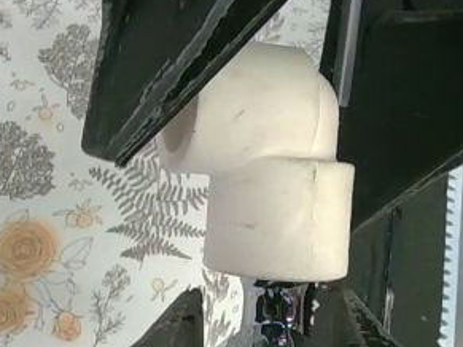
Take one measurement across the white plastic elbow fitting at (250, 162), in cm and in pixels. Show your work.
Physical span: about 4.2 cm
Edge pixels: (163, 162), (339, 162)
Span in the image = 339 - 163 = 176 px
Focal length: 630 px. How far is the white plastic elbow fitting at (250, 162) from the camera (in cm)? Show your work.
Distance = focal length * physical span / span in the image = 630 * 4.2 / 176 = 15.0 cm
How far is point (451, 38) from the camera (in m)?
0.186
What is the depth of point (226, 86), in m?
0.135
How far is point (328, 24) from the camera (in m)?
0.552
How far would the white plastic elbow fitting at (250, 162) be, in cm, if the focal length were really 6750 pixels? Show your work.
Distance = focal length * physical span / span in the image = 6750 * 4.2 / 176 = 161.1 cm
